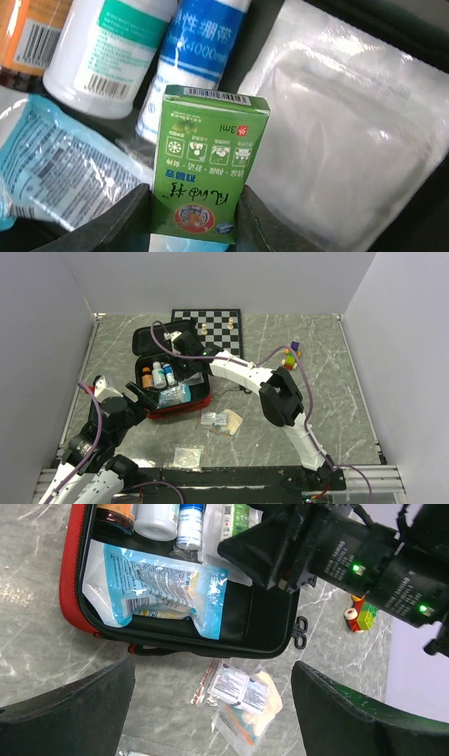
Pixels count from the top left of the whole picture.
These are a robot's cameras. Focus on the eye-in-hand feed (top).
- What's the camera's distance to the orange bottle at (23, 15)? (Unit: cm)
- Approximately 17 cm
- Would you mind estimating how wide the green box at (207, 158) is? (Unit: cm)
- Approximately 3 cm
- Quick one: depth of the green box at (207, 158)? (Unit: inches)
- Approximately 5 in
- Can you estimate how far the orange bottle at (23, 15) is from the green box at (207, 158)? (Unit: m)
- Approximately 0.12 m
